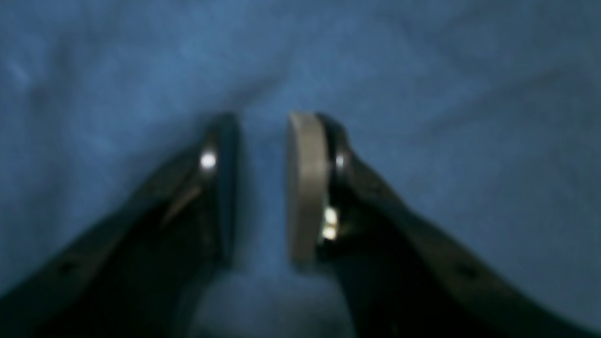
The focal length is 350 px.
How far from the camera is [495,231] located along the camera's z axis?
0.435ft

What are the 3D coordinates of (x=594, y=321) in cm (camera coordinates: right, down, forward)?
(10.8, 5.6, 14.1)

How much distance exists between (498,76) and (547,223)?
0.06 meters

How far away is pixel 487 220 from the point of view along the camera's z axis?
13.2 centimetres

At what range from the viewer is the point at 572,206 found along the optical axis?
13.8 centimetres

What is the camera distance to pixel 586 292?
0.457 ft

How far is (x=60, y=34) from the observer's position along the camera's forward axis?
0.334 feet

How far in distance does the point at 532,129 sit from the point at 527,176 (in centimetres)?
1.7

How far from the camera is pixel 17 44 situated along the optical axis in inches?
3.88

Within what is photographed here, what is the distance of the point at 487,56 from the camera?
0.13 meters

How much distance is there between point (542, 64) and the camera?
0.14 meters

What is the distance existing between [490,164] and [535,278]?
0.04 metres

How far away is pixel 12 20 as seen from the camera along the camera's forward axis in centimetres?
9.8

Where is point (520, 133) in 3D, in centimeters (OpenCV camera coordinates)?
(7.9, -1.3, 13.4)

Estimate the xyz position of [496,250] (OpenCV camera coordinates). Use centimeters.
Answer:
(6.9, 2.9, 13.2)
